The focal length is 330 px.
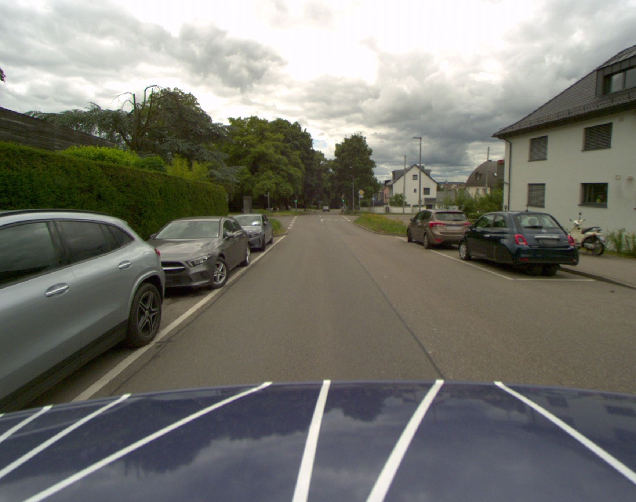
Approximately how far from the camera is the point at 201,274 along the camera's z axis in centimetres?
623

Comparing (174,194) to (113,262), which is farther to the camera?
(174,194)

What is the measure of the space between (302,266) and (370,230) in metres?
13.8

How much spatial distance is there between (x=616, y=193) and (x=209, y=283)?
1788 centimetres

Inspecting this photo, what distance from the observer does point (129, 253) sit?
412cm

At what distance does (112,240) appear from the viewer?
12.5ft

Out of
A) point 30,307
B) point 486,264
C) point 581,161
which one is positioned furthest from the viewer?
point 581,161

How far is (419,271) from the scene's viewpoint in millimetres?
8990

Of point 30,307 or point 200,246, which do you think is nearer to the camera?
point 30,307

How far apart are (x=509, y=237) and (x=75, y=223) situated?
386 inches

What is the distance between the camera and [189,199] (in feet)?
44.4

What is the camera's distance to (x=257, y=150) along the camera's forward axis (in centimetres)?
4956

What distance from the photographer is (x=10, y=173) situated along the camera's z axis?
231 inches

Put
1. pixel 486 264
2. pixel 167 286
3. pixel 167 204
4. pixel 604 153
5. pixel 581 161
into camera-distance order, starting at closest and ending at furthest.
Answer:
pixel 167 286 → pixel 486 264 → pixel 167 204 → pixel 604 153 → pixel 581 161

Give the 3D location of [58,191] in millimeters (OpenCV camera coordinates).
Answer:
(-5340, -1243, 6966)

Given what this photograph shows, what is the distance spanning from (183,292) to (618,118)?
18933 millimetres

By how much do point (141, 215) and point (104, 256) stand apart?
286 inches

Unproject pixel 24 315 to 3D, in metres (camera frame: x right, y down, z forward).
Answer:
(-2.10, 0.45, 2.54)

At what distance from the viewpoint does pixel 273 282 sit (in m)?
7.89

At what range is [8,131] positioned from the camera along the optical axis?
422 inches

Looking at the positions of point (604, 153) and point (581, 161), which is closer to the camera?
point (604, 153)

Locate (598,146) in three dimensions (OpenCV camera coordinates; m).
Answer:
(13.70, -5.07, 15.41)

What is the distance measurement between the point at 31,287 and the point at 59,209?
5190mm
